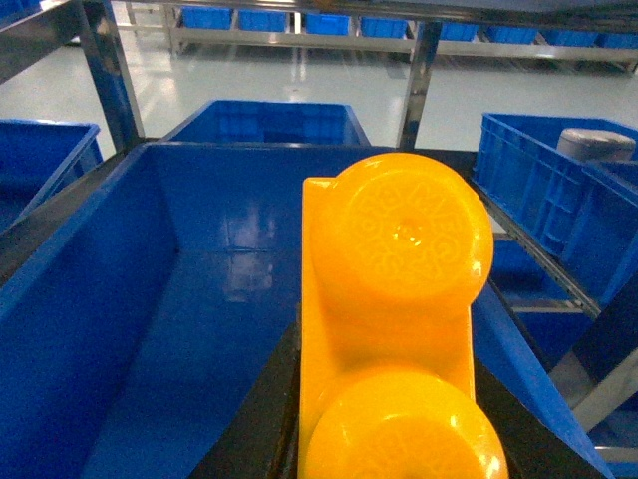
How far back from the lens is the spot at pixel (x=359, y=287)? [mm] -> 61 millimetres.
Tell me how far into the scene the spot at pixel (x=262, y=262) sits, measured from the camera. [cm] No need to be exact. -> 60 centimetres.
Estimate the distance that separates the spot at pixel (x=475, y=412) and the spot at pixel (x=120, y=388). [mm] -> 441 millimetres.
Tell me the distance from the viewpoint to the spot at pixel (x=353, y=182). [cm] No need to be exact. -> 7 centimetres.
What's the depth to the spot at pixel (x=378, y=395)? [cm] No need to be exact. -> 6 centimetres.
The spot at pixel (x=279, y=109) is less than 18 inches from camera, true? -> No.
